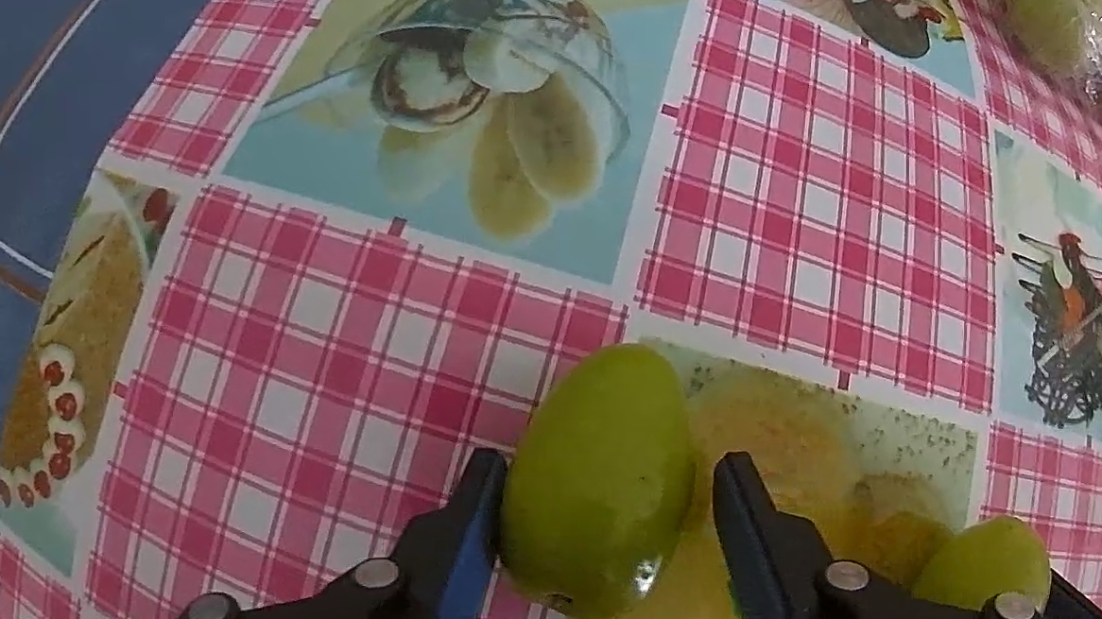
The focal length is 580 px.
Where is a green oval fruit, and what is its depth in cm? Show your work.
Pixel: (603, 471)
Opposite edges: (517, 450), (686, 509)
Apparent size = sqrt((686 - 517)**2 + (509 - 450)**2) = 179 px
Real size ~ 3.4 cm
Depth = focal length * real size / apparent size = 580 * 3.4 / 179 = 11.0 cm
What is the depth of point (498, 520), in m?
0.106
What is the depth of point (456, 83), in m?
0.154
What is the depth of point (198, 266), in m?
0.127
